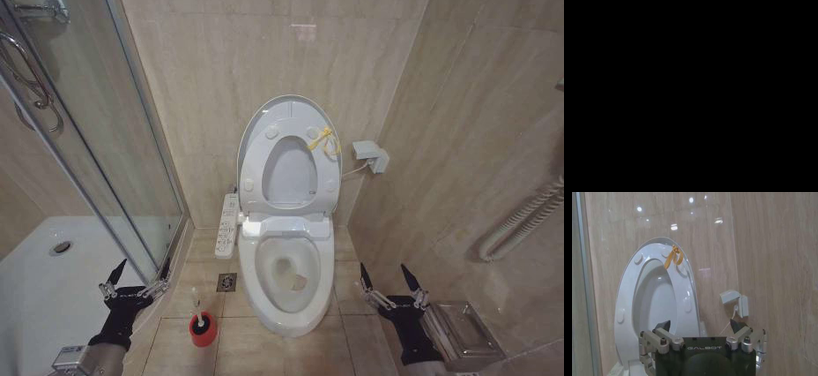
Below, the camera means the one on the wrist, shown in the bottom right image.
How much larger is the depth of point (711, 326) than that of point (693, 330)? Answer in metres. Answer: 0.377
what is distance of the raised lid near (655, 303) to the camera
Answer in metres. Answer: 0.633
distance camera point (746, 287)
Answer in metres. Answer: 0.786
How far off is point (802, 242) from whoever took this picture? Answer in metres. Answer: 0.342
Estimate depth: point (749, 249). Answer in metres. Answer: 0.703
